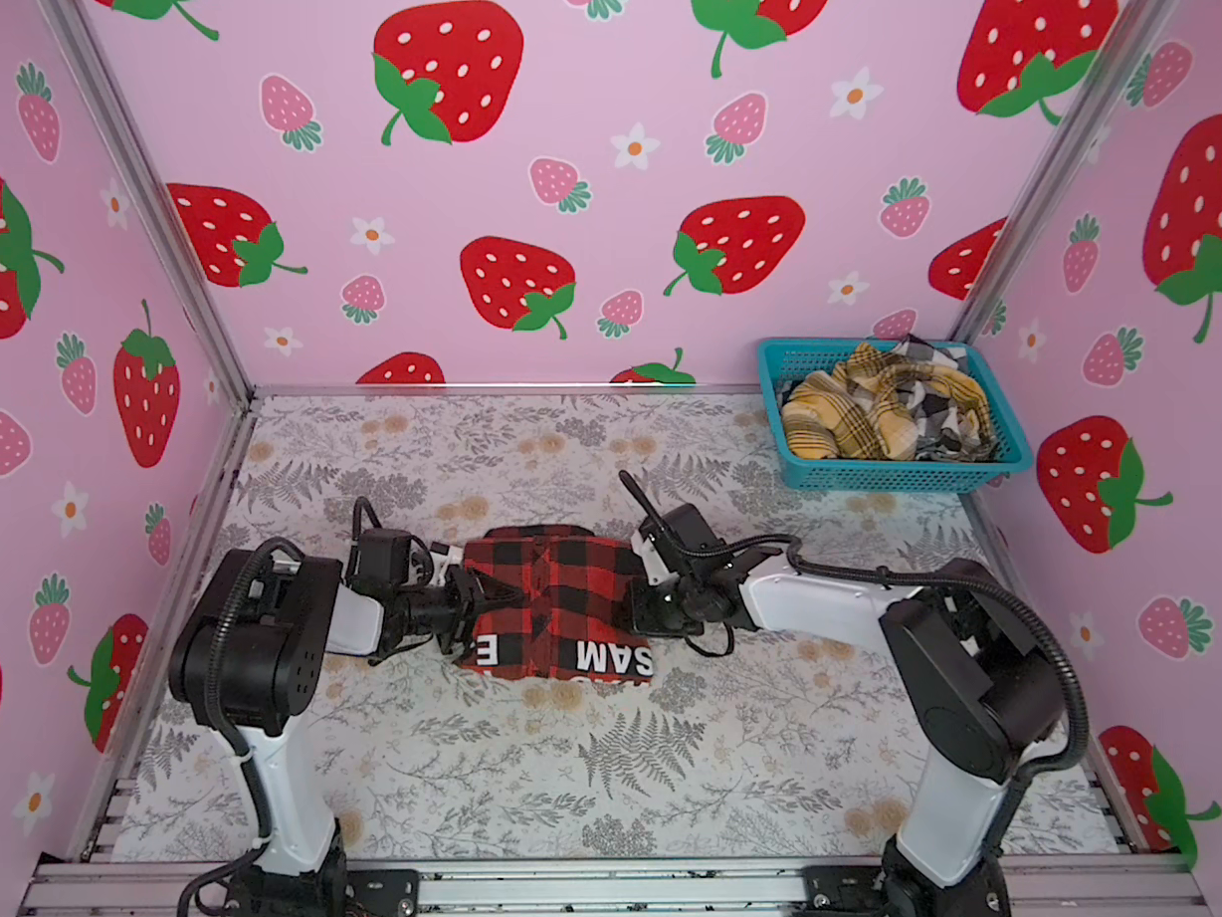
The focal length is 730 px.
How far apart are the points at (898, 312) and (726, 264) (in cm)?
30.6
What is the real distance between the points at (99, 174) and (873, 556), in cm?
114.3
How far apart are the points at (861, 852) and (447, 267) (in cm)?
92.2
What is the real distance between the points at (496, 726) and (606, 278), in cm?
66.2
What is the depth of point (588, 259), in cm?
108.7
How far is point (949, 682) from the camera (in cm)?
48.9
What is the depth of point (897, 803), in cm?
82.6
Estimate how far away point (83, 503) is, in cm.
85.7
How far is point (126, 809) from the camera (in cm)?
82.1
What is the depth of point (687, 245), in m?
1.070
